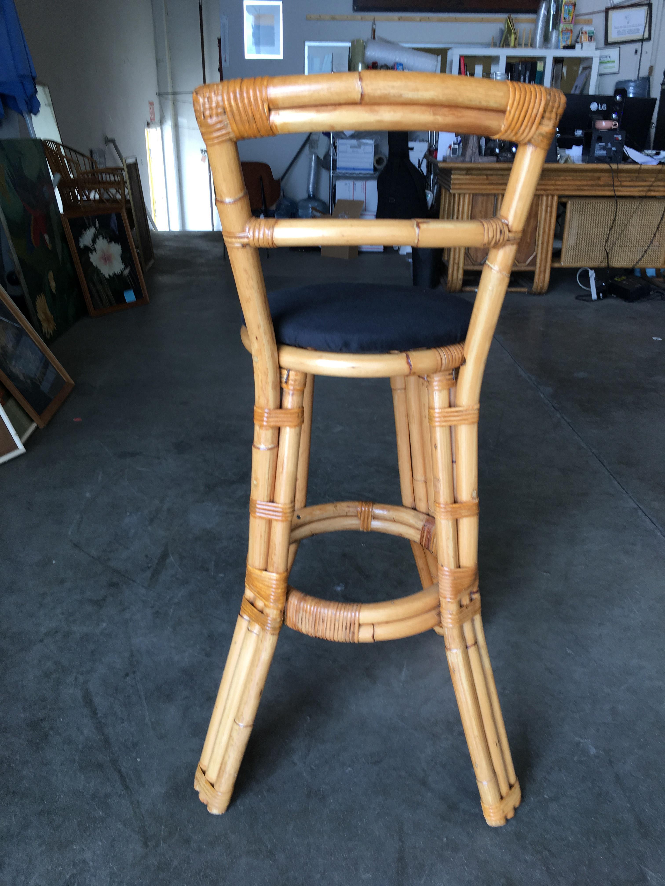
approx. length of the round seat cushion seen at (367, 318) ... 1.1 ft
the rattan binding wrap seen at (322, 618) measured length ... 0.4 ft
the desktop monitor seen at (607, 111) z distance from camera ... 15.1 ft
